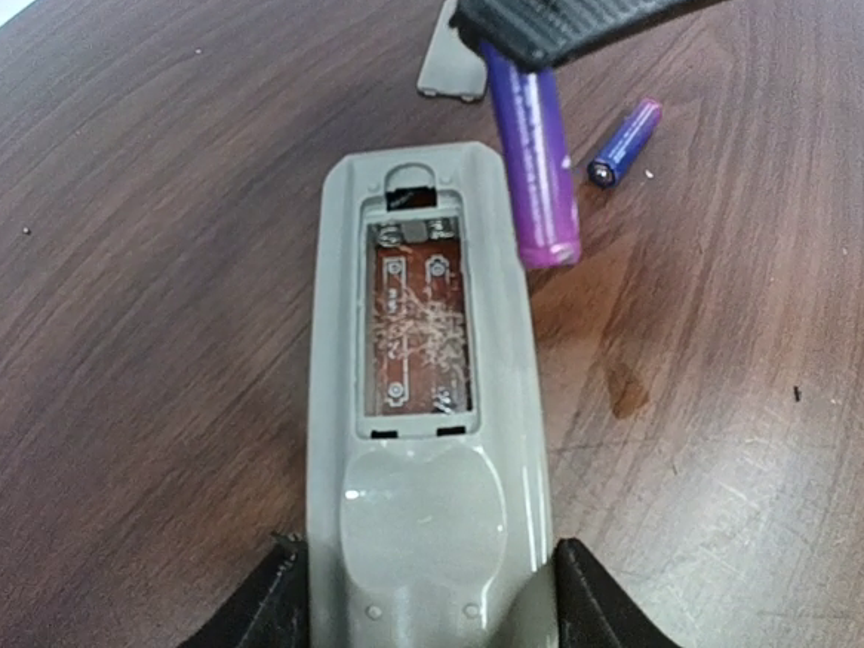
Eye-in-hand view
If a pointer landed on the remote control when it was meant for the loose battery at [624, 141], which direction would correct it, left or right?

right

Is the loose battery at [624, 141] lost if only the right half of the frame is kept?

no

